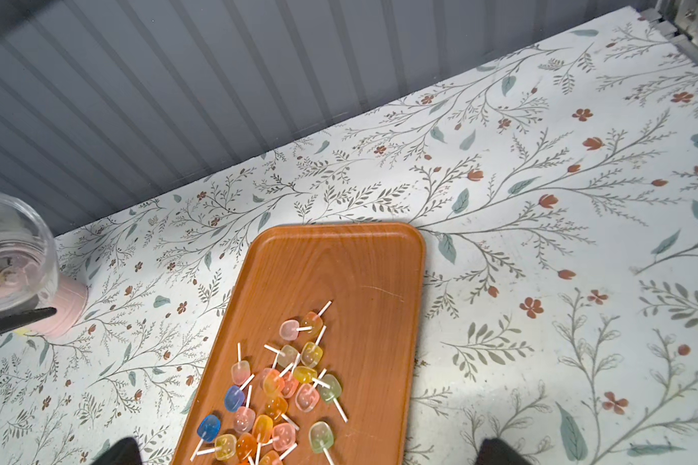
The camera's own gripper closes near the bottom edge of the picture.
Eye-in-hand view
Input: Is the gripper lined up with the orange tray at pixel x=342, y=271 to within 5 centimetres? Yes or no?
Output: no
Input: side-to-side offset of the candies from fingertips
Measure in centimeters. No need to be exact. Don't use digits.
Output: left: four centimetres
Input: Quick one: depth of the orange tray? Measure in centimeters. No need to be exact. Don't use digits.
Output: thirty-eight centimetres
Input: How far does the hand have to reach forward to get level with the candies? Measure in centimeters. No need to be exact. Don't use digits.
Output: seventeen centimetres
